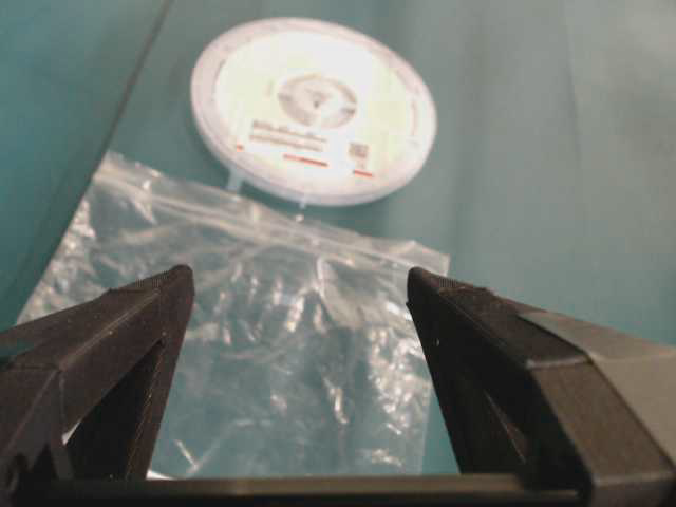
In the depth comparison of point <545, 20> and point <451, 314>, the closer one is point <451, 314>.
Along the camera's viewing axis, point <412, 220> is 42.6 centimeters out.
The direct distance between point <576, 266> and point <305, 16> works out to 27.4 centimeters.
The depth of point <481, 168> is 46.4 centimeters.
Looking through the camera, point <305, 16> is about 51.8 centimeters away.
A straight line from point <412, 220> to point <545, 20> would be 27.4 centimeters long.
